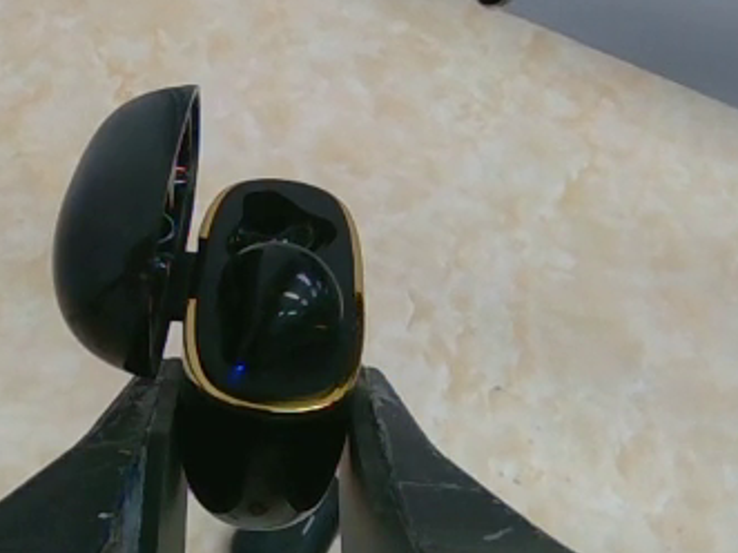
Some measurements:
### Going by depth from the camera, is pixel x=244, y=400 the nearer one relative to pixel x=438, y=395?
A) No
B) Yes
B

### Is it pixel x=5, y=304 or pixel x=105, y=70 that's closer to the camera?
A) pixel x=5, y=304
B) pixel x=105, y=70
A

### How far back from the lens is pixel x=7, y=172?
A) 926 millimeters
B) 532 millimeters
B

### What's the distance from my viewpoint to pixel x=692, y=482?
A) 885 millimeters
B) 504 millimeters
B

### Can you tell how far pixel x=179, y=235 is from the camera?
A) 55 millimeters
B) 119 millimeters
B

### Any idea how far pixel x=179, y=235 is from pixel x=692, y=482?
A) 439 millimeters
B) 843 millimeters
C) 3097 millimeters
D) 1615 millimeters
A

